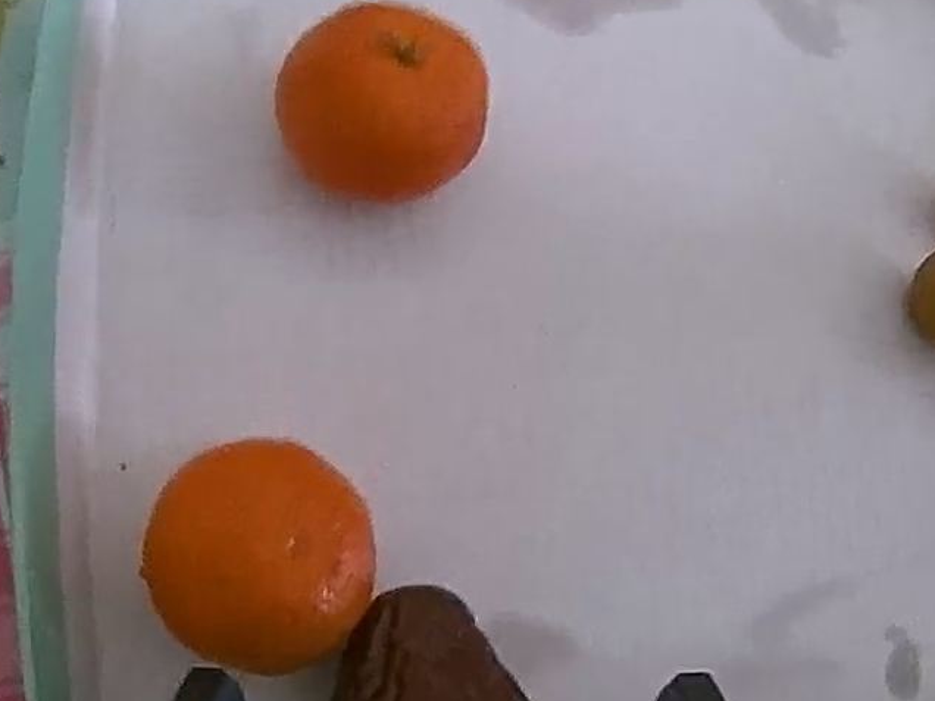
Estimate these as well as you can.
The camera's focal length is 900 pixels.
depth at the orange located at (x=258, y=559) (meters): 0.126
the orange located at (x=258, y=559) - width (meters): 0.035
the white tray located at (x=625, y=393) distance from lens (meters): 0.178
